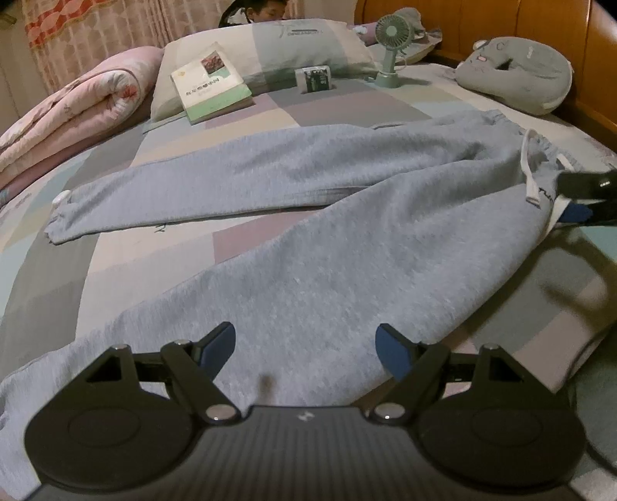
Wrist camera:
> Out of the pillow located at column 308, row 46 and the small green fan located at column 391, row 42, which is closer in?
the small green fan
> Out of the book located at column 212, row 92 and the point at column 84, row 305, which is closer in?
the point at column 84, row 305
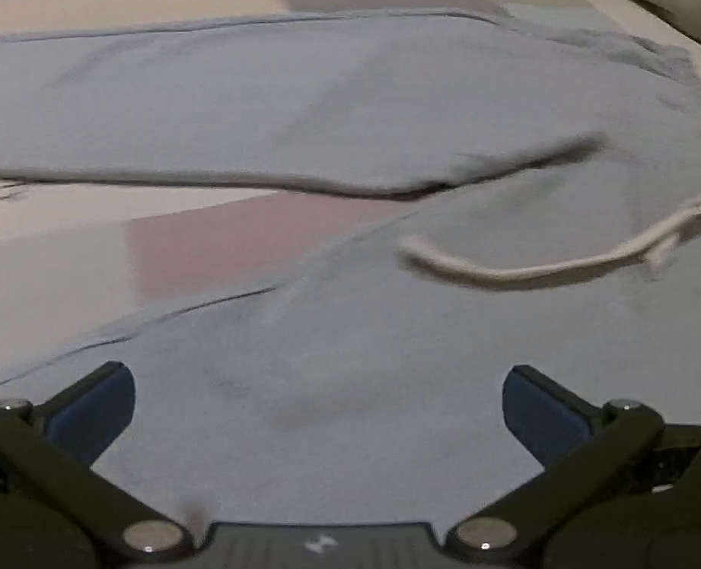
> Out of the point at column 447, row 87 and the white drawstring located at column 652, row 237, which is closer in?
the white drawstring located at column 652, row 237
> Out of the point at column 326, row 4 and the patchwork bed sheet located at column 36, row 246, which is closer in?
the patchwork bed sheet located at column 36, row 246
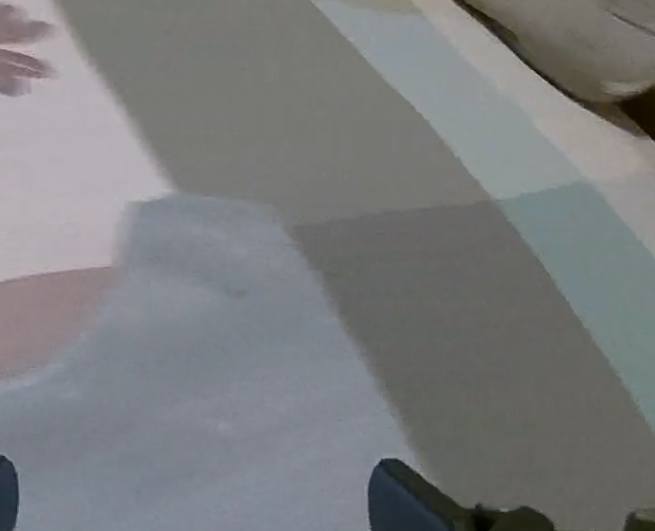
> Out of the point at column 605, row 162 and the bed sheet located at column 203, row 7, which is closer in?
the bed sheet located at column 203, row 7
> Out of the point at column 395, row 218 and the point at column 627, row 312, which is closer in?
the point at column 395, row 218
